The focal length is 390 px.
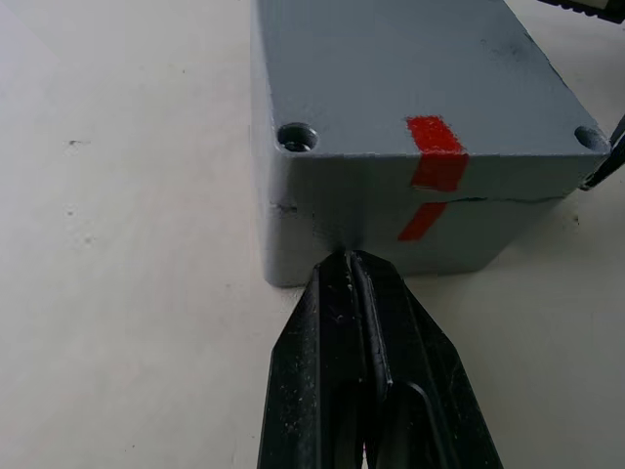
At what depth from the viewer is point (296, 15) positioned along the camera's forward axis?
92 mm

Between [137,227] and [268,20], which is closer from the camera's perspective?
[268,20]

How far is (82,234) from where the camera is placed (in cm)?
11.5

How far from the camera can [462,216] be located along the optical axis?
0.091 metres

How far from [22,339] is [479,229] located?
0.393ft

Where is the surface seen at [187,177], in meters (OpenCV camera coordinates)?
(-0.043, -0.019, 0.131)

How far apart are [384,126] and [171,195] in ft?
0.267

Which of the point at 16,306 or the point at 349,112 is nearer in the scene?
the point at 349,112

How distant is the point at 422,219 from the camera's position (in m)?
0.090

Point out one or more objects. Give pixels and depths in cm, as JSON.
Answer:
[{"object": "lid", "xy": [421, 67], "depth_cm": 8.6}]

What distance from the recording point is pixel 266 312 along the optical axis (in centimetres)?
11.0

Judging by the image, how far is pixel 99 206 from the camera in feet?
0.397

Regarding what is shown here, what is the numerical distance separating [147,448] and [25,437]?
1.10 inches

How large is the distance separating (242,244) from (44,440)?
68 mm

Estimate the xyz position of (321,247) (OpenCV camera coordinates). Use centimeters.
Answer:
(0.2, 0.3, 9.2)

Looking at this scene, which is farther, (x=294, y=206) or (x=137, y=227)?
(x=137, y=227)

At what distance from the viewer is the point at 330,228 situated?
86mm

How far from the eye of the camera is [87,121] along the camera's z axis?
13.9 centimetres
